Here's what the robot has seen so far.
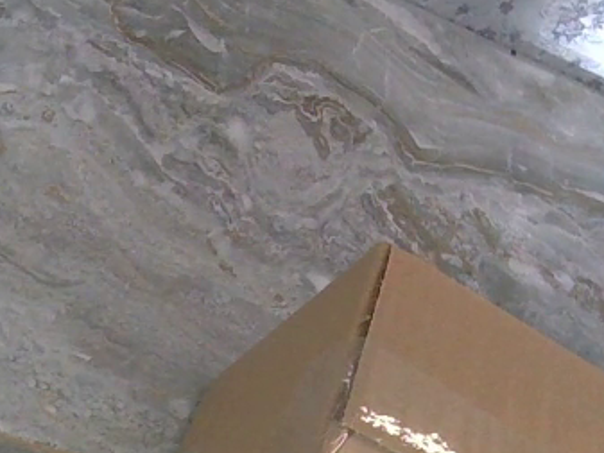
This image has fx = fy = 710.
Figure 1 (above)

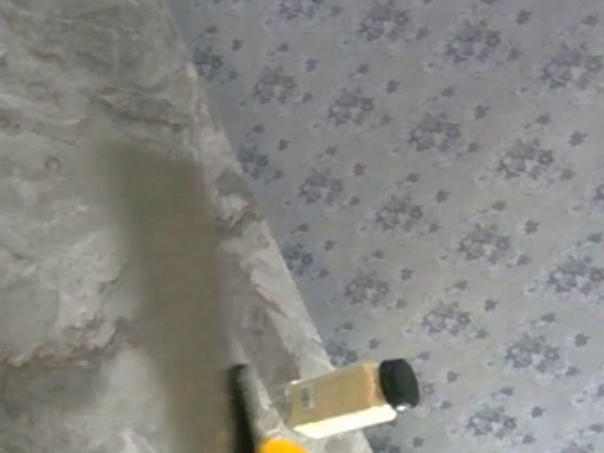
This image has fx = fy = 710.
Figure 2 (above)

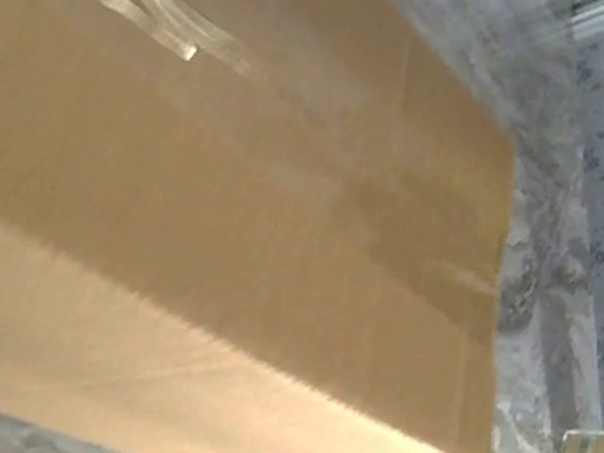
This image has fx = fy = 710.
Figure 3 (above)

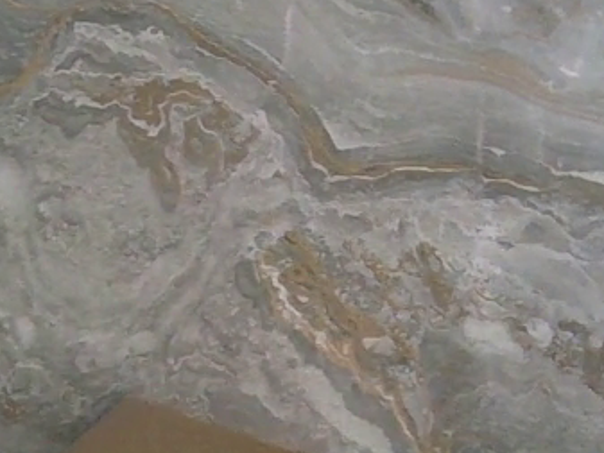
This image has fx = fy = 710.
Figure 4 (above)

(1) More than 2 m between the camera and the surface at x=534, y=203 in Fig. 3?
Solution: No
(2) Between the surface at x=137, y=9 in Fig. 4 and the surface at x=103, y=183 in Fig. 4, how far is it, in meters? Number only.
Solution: 0.068
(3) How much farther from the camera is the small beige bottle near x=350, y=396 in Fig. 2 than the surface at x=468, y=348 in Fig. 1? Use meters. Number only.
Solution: 0.351
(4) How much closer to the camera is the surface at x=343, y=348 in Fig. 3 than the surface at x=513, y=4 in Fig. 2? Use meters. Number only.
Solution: 0.456
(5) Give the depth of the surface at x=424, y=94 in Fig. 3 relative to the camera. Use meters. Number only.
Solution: 0.234
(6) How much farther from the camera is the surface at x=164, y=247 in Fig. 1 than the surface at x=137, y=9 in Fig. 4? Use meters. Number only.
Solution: 0.110
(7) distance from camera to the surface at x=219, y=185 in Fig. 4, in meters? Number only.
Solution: 0.269
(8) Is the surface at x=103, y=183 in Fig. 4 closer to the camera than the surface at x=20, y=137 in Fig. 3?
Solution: No
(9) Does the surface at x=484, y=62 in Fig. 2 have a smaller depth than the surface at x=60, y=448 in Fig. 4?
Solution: No
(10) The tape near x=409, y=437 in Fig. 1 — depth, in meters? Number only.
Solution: 0.189
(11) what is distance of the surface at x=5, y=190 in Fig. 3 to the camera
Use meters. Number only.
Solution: 0.117
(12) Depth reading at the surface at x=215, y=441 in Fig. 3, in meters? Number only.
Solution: 0.241
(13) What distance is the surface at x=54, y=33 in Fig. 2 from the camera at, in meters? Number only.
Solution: 0.529
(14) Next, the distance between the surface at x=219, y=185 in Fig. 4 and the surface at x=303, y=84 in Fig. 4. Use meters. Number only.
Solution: 0.059
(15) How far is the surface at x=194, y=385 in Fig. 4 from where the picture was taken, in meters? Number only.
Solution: 0.252
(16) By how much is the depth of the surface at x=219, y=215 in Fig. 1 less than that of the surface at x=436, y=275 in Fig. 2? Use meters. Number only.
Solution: 0.311
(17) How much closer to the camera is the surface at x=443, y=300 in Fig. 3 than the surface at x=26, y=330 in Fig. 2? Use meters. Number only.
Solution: 0.188
